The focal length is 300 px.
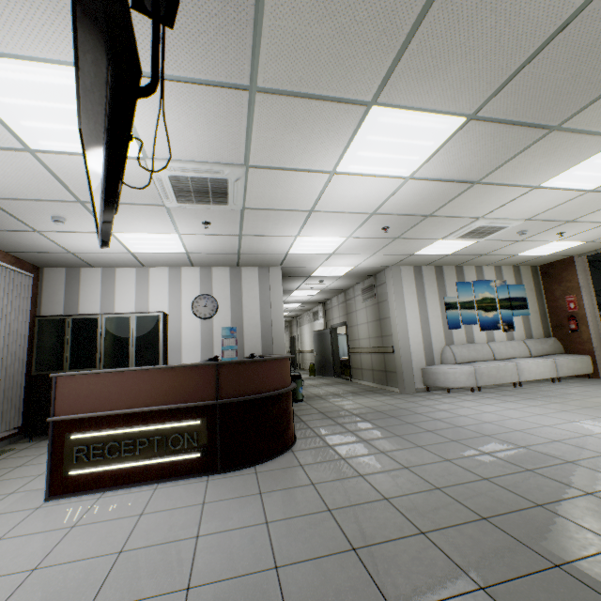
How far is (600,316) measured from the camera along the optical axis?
7844 mm

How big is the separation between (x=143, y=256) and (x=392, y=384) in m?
6.79

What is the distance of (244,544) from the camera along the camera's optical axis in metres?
2.05

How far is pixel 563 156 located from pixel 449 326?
526 centimetres

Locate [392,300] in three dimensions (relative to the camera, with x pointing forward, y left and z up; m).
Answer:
(7.93, -2.44, -0.01)

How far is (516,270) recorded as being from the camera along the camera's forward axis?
29.5 feet

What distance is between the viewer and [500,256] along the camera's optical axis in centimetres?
783

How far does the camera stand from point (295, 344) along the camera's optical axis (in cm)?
2005

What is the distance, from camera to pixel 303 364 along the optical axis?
18000mm

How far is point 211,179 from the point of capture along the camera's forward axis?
340cm

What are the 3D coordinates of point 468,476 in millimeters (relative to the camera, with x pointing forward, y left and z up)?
(2814, -1570, -1649)

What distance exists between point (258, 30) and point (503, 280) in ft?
30.6

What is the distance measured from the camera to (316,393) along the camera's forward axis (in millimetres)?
8461

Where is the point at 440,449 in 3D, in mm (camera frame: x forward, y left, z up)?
(3557, -1662, -1762)

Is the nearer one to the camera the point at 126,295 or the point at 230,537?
the point at 230,537

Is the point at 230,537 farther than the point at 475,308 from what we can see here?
No

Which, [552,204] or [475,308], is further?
[475,308]

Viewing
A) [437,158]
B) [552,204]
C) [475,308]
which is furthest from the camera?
[475,308]

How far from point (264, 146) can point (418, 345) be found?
21.4 ft

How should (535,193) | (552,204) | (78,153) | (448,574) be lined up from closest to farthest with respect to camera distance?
(448,574)
(78,153)
(535,193)
(552,204)

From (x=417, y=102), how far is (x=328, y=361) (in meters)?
11.1

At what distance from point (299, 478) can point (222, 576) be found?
4.42 ft

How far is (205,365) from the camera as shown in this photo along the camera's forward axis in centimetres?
341
